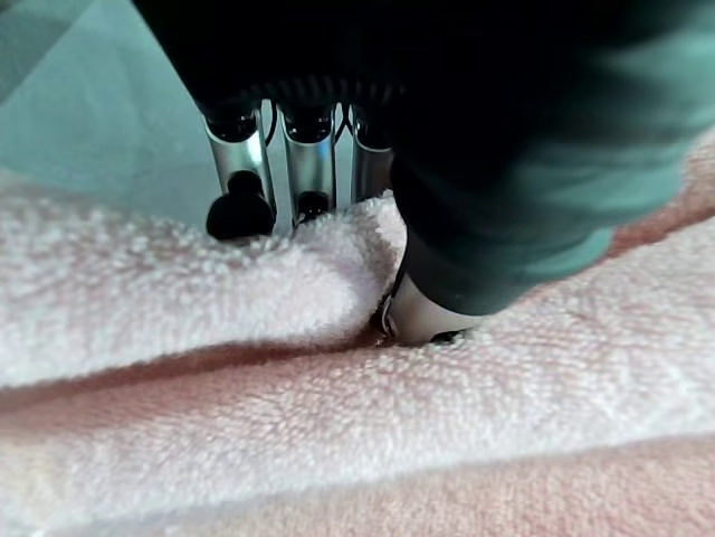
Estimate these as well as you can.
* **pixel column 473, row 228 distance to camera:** 66 mm
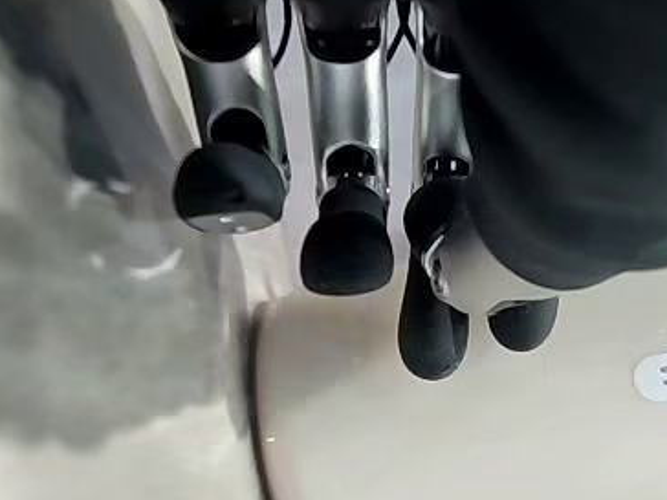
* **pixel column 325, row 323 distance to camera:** 156 mm
